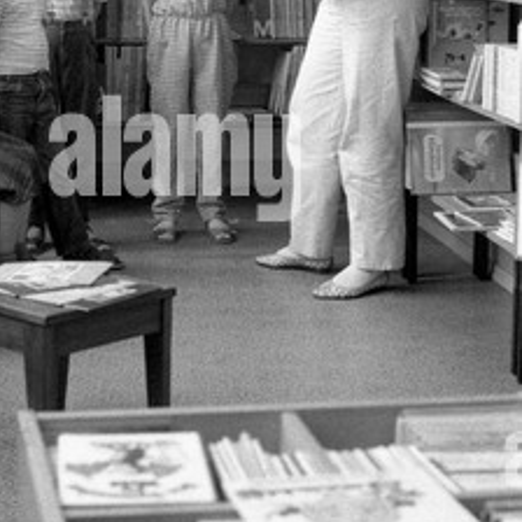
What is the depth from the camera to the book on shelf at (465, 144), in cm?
556.6
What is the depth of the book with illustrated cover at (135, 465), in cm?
244.5
